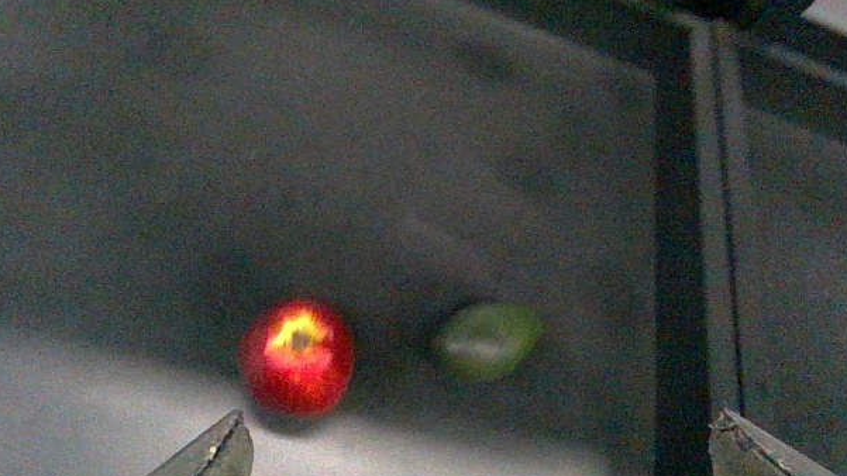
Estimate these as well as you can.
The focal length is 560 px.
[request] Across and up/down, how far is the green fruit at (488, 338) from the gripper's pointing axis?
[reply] 3.5 centimeters right, 14.9 centimeters down
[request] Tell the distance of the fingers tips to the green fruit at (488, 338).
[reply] 29.2 centimeters
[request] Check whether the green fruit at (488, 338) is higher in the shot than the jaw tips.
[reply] yes
